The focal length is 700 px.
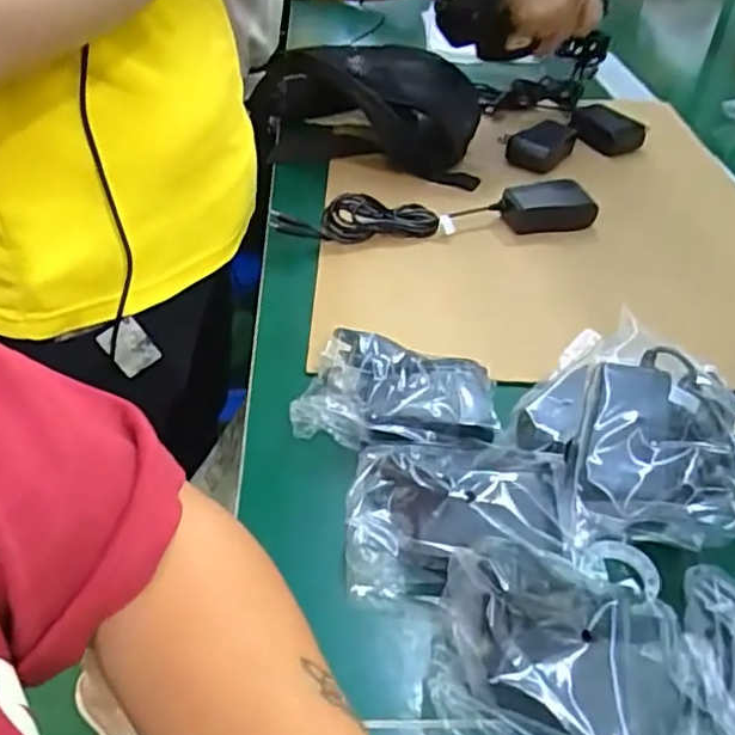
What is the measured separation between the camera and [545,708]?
29.1cm

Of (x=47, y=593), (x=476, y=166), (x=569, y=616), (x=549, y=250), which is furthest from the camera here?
(x=476, y=166)

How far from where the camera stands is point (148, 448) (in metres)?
0.301

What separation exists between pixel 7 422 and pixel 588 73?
28.50 inches

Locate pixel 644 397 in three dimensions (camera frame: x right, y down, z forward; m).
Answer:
(0.140, 0.014, 0.367)

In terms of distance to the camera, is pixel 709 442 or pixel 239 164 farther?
pixel 239 164

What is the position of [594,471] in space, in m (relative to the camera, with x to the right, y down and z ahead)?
(0.110, 0.050, 0.357)

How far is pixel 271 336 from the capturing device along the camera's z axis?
62.9cm

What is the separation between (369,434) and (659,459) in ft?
0.485

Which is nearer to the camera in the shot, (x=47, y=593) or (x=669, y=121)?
(x=47, y=593)

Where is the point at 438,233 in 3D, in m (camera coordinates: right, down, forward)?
(0.059, -0.113, 0.584)

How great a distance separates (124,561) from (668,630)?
0.230 meters

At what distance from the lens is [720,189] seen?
69.6cm

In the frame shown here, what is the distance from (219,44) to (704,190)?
49.6 centimetres

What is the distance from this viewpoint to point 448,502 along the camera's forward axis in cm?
34.4

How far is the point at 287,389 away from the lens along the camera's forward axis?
657 mm

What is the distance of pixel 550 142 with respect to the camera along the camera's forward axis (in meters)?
0.650

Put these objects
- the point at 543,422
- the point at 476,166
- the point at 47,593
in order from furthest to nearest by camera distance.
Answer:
the point at 476,166 > the point at 543,422 > the point at 47,593

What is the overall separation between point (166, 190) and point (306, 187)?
0.254 metres

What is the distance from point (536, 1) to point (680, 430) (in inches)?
16.18

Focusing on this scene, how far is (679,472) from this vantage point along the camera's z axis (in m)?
0.350

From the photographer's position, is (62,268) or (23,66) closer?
(23,66)

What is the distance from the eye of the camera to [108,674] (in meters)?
0.281
